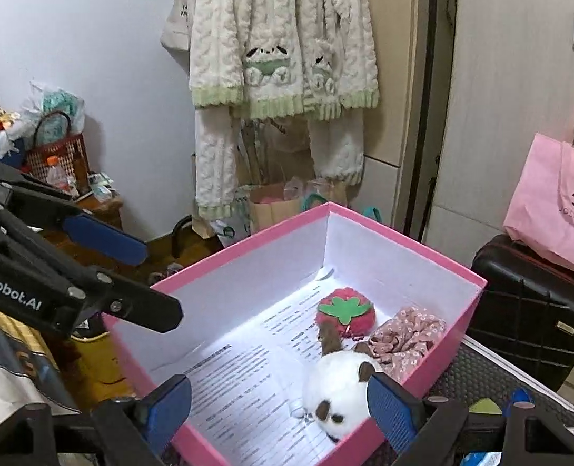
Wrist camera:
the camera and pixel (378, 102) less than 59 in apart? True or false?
true
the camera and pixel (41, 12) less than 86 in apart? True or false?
true
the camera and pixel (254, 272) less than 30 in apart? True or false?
true
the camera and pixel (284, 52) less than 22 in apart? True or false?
false
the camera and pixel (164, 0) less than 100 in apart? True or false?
true
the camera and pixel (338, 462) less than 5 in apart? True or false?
false
